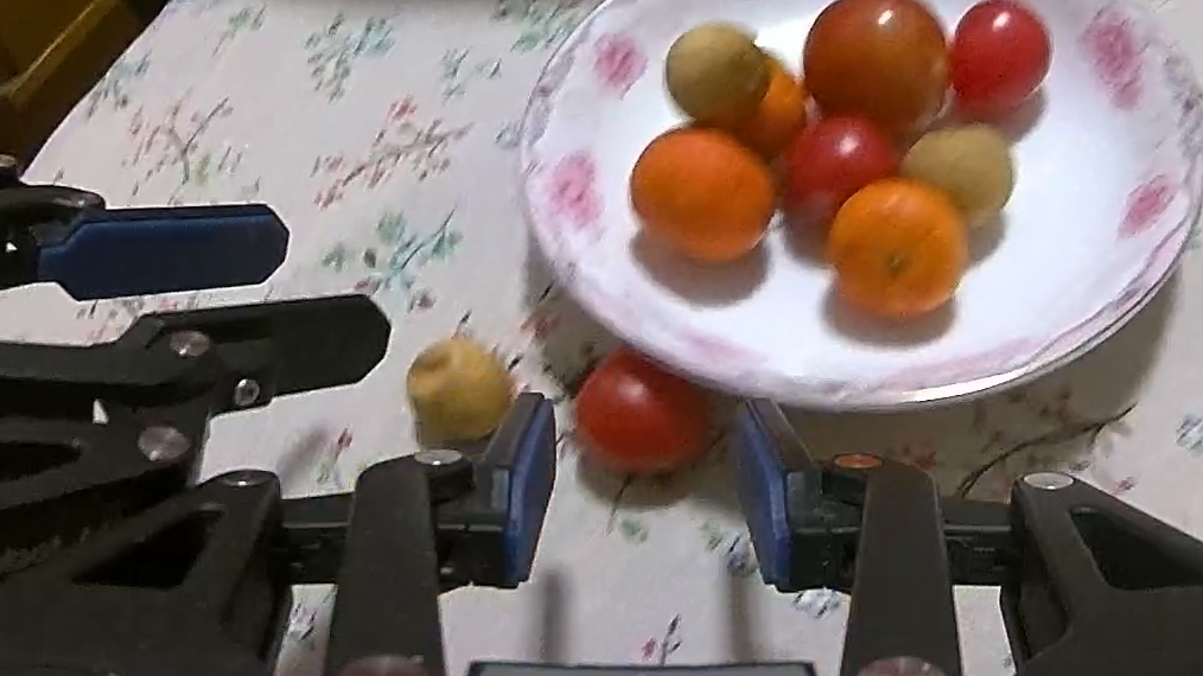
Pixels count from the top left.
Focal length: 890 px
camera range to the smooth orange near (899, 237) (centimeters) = 19
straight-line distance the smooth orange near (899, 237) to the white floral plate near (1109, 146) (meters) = 0.08
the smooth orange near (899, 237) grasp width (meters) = 0.03
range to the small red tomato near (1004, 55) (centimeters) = 23
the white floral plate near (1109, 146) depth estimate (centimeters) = 22
